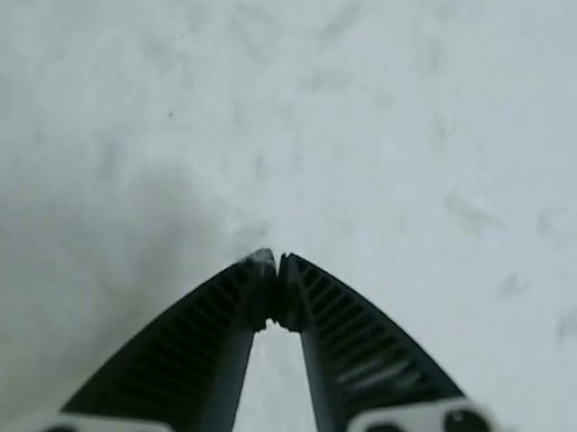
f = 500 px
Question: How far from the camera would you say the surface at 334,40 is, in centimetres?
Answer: 18.7cm

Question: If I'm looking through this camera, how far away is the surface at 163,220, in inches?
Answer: 6.3in

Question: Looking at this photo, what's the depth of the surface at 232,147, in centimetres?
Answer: 16.9cm

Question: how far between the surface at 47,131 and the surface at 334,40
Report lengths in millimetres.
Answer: 105mm

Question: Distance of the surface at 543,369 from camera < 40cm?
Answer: yes

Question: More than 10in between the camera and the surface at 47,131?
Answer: no

